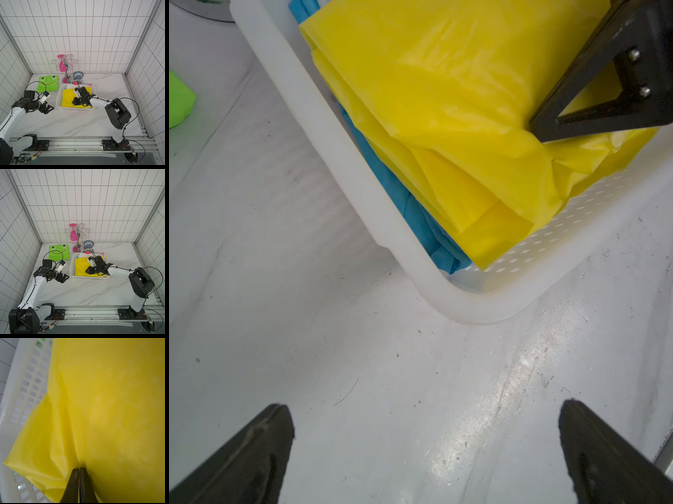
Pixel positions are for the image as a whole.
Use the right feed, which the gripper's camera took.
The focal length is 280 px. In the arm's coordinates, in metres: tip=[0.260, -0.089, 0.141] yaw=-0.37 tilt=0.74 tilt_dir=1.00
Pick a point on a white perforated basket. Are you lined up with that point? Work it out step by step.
White perforated basket: pixel (332, 144)
Spot straight below the gripper: (382, 366)
Gap right in the picture ≈ -0.036 m
Gap up in the picture ≈ 0.107 m
Picture right, in the arm's axes = (cos(yaw), sin(yaw)) = (cos(-0.37), sin(-0.37)) = (0.932, -0.362)
Picture up, in the arm's axes = (-sin(yaw), cos(yaw)) = (0.362, 0.932)
Move = gap right × picture right + gap up × picture up = -0.036 × (0.932, -0.362) + 0.107 × (0.362, 0.932) = (0.005, 0.113) m
Goal = tip + move = (0.260, -0.089) + (0.005, 0.113) = (0.265, 0.024) m
Distance to move = √(0.005² + 0.113²) = 0.113 m
Lined up (within 0.02 m)? 0.113 ≥ 0.02, so no
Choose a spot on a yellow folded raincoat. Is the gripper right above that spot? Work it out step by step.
Yellow folded raincoat: pixel (436, 87)
Spot straight below the gripper: (382, 366)
Gap right in the picture ≈ 0.015 m
Gap up in the picture ≈ 0.140 m
Picture right, in the arm's axes = (cos(yaw), sin(yaw)) = (cos(-0.37), sin(-0.37)) = (0.932, -0.362)
Picture up, in the arm's axes = (-sin(yaw), cos(yaw)) = (0.362, 0.932)
Move = gap right × picture right + gap up × picture up = 0.015 × (0.932, -0.362) + 0.140 × (0.362, 0.932) = (0.065, 0.125) m
Goal = tip + move = (0.260, -0.089) + (0.065, 0.125) = (0.325, 0.036) m
Distance to move = √(0.065² + 0.125²) = 0.141 m
Lined up (within 0.02 m)? 0.141 ≥ 0.02, so no
